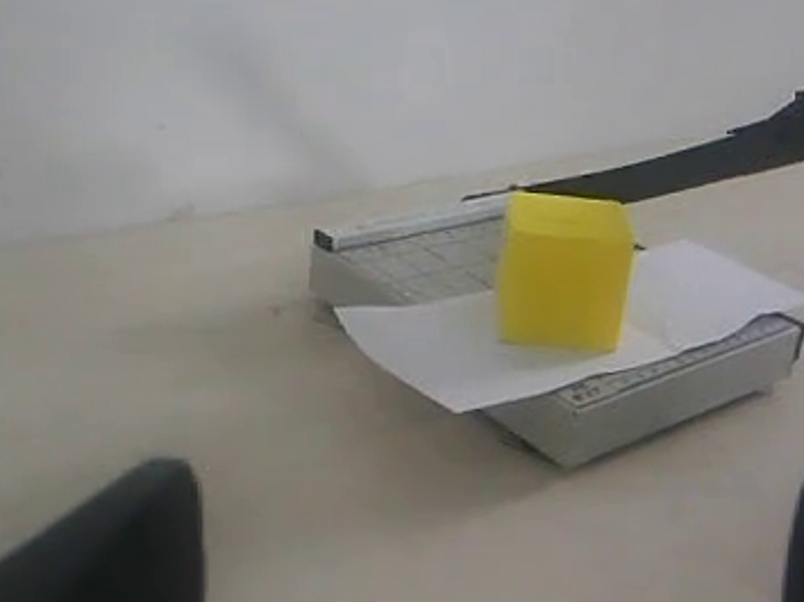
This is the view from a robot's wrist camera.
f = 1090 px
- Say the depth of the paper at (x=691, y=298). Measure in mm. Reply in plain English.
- Along the camera's viewing axis, the paper at (x=691, y=298) is 624mm out.
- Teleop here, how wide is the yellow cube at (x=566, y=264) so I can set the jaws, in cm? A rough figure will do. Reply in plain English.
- To fit around the yellow cube at (x=566, y=264), the fingers should spread 6cm.
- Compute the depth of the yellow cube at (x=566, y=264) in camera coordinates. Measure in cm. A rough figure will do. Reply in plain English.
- The yellow cube at (x=566, y=264) sits 54cm from the camera.
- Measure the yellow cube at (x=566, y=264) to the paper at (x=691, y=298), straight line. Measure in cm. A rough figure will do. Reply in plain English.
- The actual distance between the yellow cube at (x=566, y=264) and the paper at (x=691, y=298) is close to 12cm.
